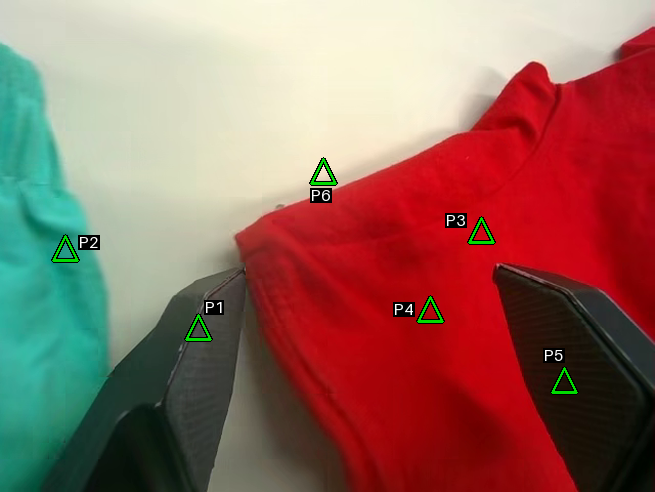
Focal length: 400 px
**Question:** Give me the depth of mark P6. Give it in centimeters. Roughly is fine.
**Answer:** approx. 13 cm

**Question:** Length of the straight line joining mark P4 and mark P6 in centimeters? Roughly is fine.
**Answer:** approx. 5 cm

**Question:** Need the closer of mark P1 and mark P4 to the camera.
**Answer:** mark P1

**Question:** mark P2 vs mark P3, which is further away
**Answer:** mark P3

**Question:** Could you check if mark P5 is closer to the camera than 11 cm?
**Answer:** yes

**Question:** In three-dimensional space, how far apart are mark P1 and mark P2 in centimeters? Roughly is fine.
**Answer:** approx. 4 cm

